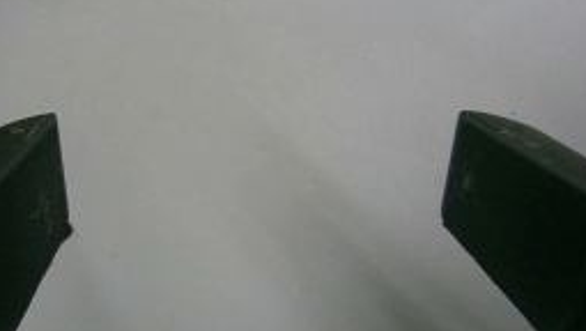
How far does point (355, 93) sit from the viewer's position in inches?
7.33

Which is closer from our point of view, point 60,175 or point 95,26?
point 60,175

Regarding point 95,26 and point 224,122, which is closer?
point 224,122

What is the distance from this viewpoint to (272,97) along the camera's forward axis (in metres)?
0.19

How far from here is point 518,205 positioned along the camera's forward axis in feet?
0.29

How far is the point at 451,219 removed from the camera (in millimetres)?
108

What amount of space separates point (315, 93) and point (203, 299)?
0.09 meters

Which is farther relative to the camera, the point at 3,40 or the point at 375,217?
the point at 3,40

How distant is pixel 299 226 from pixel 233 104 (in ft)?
0.19

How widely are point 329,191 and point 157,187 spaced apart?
0.06 metres

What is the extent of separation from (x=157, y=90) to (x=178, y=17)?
4.4 centimetres

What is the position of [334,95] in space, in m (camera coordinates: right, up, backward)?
(0.015, 0.026, -0.187)

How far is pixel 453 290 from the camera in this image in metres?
0.14

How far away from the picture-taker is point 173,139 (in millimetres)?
191

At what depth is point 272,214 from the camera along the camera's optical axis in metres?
0.17

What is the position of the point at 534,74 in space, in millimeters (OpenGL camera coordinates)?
(79, 30, -177)

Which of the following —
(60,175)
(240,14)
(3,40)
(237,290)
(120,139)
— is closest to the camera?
(60,175)

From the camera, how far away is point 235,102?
19.4 cm

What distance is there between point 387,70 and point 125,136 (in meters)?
0.10

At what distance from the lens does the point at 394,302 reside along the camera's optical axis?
14.6 cm

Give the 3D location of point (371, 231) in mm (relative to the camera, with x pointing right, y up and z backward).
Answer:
(23, -20, -158)

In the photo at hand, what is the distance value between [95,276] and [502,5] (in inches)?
6.95

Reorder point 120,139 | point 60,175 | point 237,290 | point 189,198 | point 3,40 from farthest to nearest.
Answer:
point 3,40, point 120,139, point 189,198, point 237,290, point 60,175
